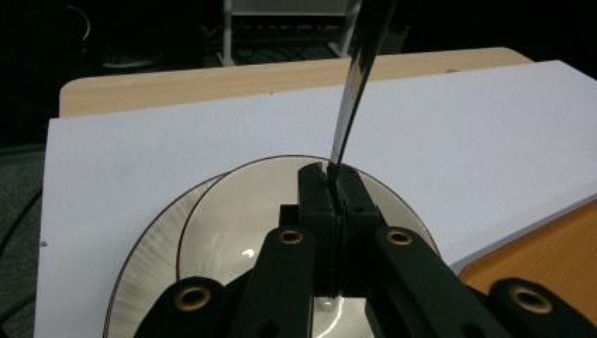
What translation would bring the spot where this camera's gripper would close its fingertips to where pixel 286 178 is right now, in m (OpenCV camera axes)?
(-0.016, -0.003, 0.056)

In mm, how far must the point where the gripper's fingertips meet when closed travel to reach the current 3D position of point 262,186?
59

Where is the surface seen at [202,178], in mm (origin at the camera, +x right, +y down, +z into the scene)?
(-77, 7, 245)

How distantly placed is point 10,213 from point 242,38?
140.2cm

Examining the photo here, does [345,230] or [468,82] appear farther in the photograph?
[468,82]

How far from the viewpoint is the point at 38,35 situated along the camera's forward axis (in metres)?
0.954

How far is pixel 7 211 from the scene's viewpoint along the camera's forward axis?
2.924 ft

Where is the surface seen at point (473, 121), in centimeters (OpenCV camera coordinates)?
(21.6, -5.9, 37.6)

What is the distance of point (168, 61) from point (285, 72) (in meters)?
1.212

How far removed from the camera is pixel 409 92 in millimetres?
397

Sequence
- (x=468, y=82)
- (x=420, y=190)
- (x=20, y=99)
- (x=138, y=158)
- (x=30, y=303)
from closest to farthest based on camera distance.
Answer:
1. (x=138, y=158)
2. (x=420, y=190)
3. (x=468, y=82)
4. (x=30, y=303)
5. (x=20, y=99)

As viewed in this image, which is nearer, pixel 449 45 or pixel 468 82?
pixel 468 82

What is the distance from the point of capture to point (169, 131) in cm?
27.4

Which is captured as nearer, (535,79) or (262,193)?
(262,193)

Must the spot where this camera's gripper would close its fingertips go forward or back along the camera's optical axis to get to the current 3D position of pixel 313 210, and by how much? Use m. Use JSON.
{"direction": "back", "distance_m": 0.032}

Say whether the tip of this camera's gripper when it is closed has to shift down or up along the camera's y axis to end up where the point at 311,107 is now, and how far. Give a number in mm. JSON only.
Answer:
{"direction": "up", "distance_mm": 75}

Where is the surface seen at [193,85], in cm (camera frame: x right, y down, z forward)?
(-12.4, -9.9, 35.9)

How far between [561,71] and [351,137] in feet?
1.631

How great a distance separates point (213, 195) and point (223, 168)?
4.50 inches

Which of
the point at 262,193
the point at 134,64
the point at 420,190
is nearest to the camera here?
the point at 262,193

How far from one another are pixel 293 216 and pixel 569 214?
1.018ft

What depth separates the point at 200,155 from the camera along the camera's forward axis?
0.855 ft

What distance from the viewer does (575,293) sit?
0.739ft

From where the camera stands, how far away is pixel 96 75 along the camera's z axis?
4.244 ft

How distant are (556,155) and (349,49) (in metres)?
1.702

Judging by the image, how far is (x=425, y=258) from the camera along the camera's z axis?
6.5 cm

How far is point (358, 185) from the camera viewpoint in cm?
9.6
